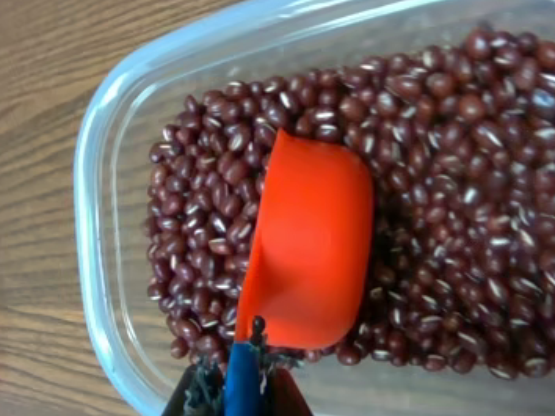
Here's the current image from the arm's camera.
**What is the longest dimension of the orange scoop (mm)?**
56

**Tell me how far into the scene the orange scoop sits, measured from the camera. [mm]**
127

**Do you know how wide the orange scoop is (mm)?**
31

